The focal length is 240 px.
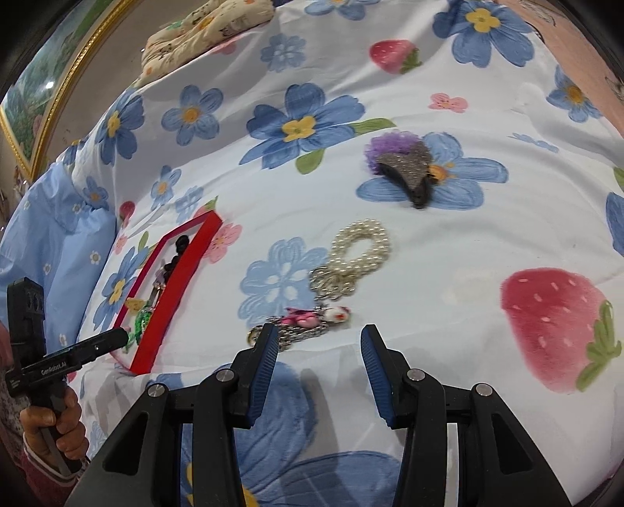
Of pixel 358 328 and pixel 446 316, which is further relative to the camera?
pixel 358 328

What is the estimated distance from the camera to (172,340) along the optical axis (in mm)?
255

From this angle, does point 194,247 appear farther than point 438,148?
Yes

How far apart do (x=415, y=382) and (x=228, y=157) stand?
591mm

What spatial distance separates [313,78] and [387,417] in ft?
1.962

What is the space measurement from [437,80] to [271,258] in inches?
19.30

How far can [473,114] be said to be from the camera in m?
0.292

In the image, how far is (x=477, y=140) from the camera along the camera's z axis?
0.245 metres

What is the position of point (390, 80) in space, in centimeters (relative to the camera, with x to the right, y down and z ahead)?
(16.0, -40.4, 38.6)

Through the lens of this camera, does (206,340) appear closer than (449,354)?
No

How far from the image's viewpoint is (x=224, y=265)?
0.302m

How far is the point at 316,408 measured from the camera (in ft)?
0.437

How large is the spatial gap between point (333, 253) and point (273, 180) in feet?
0.700

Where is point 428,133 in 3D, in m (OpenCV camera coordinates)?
(0.161, -0.194, 0.282)

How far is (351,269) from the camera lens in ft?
0.668

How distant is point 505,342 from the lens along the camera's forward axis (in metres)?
0.111

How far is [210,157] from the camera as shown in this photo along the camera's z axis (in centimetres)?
53.1

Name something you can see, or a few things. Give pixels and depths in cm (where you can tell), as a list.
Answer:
- silver chain (296, 331)
- pearl bracelet (358, 245)
- purple puff (389, 145): 26.6 cm
